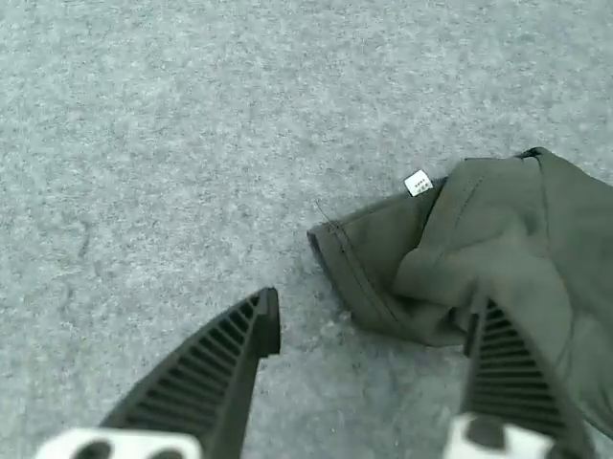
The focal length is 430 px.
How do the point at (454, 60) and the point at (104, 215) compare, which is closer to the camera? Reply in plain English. Comparing how far the point at (454, 60) and the point at (104, 215) are from the camera, the nearer is the point at (104, 215).
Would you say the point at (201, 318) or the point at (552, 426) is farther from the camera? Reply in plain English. Between the point at (201, 318) and the point at (552, 426), the one lying at greater depth is the point at (201, 318).
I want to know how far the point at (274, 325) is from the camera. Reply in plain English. The camera is separated from the point at (274, 325) by 11.8 cm.
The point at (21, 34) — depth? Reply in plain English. The range from the camera to the point at (21, 34) is 32.0 cm.
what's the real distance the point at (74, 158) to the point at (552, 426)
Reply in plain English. In the real scene, the point at (74, 158) and the point at (552, 426) are separated by 29.3 cm, point to point.
